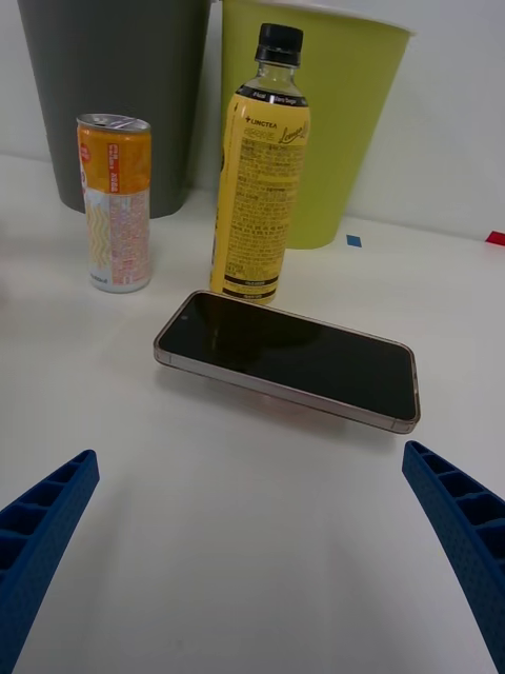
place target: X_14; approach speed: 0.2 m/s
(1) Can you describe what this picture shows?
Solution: A smartphone lies on a white surface in front of a yellow bottle and an orange-and-white can, with a dark gray bin and a yellow-green bin behind them and blue gripper fingers at the lower edges.
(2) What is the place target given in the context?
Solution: X_14
(3) How far back from the lens is the gray bin seen at (117, 64) in centimetres? Leave out the unit.
Solution: 39.3
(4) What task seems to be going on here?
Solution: The gripper seems to be approaching the phone, perhaps to pick it up.
